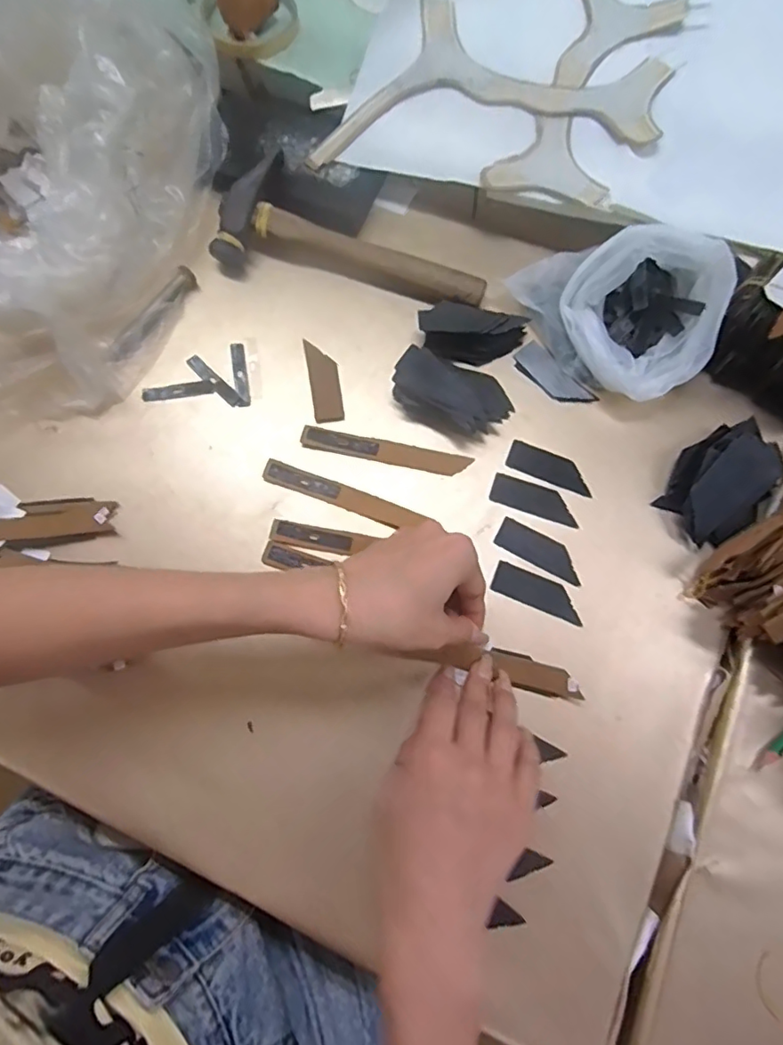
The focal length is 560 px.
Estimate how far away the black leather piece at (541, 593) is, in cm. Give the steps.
Endpoints: (490, 584), (581, 622)
Actual span ~ 6.9 cm
Span in pixels = sqrt((581 - 490)**2 + (622 - 584)**2) = 99 px
Depth = focal length * actual span / span in pixels = 560 * 6.9 / 99 = 39.0 cm
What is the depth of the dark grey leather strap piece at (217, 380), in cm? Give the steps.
Endpoints: (189, 358), (242, 406)
Actual span ~ 5.5 cm
Span in pixels = sqrt((242 - 189)**2 + (406 - 358)**2) = 72 px
Depth = focal length * actual span / span in pixels = 560 * 5.5 / 72 = 42.8 cm
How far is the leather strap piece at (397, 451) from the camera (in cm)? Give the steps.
Endpoints: (301, 434), (466, 468)
Actual span ~ 12.5 cm
Span in pixels = sqrt((466 - 301)**2 + (468 - 434)**2) = 168 px
Depth = focal length * actual span / span in pixels = 560 * 12.5 / 168 = 41.7 cm
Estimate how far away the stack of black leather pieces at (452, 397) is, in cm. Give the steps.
Endpoints: (394, 369), (508, 418)
Actual span ~ 9.3 cm
Span in pixels = sqrt((508 - 394)**2 + (418 - 369)**2) = 124 px
Depth = focal length * actual span / span in pixels = 560 * 9.3 / 124 = 42.0 cm
